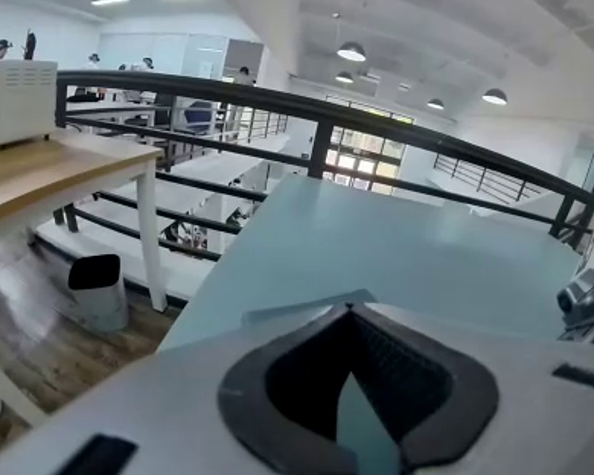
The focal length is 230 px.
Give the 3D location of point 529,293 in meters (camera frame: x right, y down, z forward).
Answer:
(0.430, 0.133, 0.309)

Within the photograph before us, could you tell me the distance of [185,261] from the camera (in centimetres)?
131.5

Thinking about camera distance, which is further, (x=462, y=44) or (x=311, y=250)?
(x=462, y=44)

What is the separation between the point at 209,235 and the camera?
153.63 inches

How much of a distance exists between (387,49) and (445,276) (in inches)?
248.85

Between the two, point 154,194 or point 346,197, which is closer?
point 346,197

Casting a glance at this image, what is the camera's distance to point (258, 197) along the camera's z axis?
0.95 metres

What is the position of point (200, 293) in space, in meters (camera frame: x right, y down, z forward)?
(-0.110, 0.065, 0.264)

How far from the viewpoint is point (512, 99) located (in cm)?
329.9

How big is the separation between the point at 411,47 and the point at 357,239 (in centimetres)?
602.2

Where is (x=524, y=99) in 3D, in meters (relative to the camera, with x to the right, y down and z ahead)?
(5.067, -2.943, 2.964)

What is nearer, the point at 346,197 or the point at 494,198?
the point at 346,197

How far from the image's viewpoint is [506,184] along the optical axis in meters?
3.84

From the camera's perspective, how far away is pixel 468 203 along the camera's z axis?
32.49 inches

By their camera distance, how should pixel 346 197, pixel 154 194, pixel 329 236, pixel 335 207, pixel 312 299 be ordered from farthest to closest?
pixel 154 194
pixel 346 197
pixel 335 207
pixel 329 236
pixel 312 299

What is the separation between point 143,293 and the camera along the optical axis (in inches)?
44.67

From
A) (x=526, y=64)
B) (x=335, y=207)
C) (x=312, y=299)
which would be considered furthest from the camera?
(x=526, y=64)

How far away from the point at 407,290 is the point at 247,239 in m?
0.26

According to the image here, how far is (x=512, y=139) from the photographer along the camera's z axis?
364.6 cm

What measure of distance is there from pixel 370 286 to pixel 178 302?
3.524 ft

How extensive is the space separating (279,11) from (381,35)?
243.1cm

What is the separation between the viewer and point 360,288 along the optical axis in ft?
1.01

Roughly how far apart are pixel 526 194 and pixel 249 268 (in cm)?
584.8
